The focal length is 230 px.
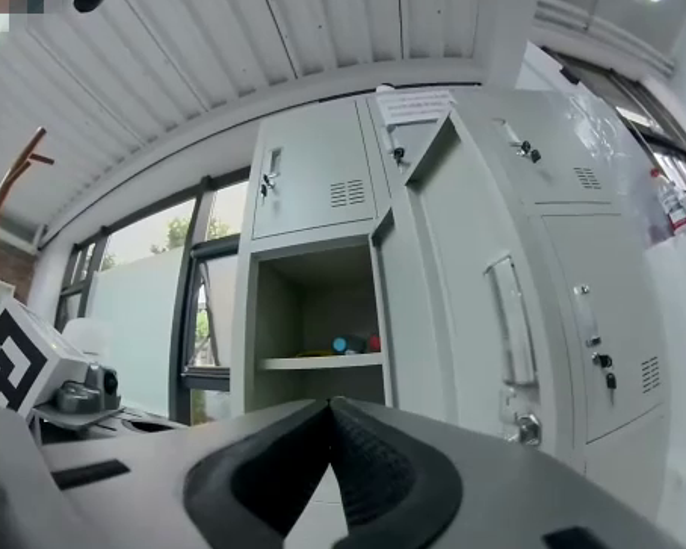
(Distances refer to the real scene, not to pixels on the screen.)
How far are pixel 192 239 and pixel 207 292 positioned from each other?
0.385m

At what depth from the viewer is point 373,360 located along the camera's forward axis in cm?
34.7

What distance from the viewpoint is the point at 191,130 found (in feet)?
4.380

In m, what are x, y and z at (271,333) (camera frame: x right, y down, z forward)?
(-0.164, 0.135, 0.496)

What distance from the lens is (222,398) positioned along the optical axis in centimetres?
124.7

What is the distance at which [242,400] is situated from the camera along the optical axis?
0.342 m

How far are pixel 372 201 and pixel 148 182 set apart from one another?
222.1 centimetres

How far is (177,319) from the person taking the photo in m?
1.199

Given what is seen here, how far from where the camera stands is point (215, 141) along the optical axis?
1.426 metres

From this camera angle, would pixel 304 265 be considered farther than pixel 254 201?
Yes

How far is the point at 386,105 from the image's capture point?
541 millimetres

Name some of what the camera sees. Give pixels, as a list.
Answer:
- door handle (505, 318)

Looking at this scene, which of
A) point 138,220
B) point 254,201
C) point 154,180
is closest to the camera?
point 254,201

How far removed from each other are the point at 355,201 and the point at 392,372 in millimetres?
318

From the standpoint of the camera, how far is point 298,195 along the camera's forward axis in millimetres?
475

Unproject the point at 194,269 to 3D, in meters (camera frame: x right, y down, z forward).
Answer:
(-0.993, -0.038, 1.356)

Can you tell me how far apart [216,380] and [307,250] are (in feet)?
3.587

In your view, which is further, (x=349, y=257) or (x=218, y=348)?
(x=218, y=348)
